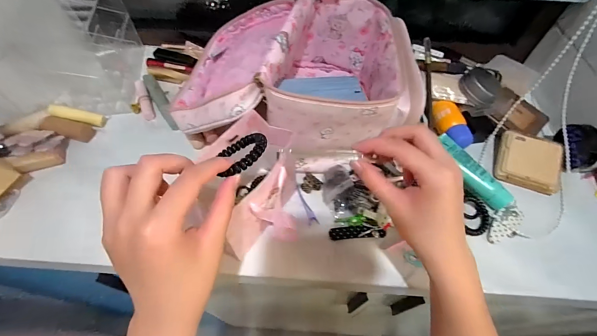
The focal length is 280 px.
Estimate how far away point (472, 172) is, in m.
0.376
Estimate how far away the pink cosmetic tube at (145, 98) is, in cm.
47.1
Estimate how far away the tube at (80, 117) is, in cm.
42.6
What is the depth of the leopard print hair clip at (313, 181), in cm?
39.0
